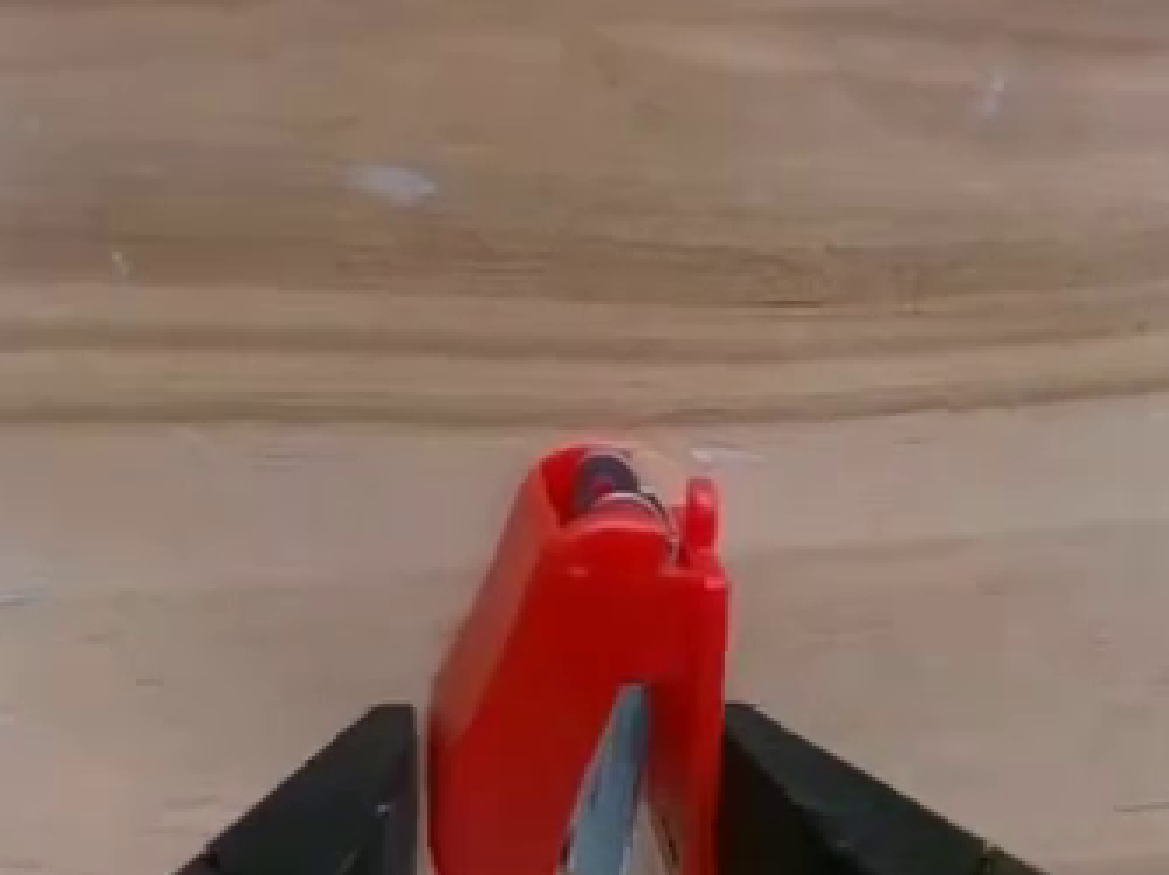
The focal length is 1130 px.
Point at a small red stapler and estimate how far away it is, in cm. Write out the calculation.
Position in the image: (582, 736)
Opposite edges: (566, 869), (590, 442)
Span in the image = sqrt((590 - 566)^2 + (869 - 442)^2) = 428 px
True span: about 4.0 cm
Depth = focal length * true span / span in the image = 1130 * 4.0 / 428 = 10.6 cm
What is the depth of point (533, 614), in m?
0.093
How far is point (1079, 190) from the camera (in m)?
0.092
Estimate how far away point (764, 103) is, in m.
0.089
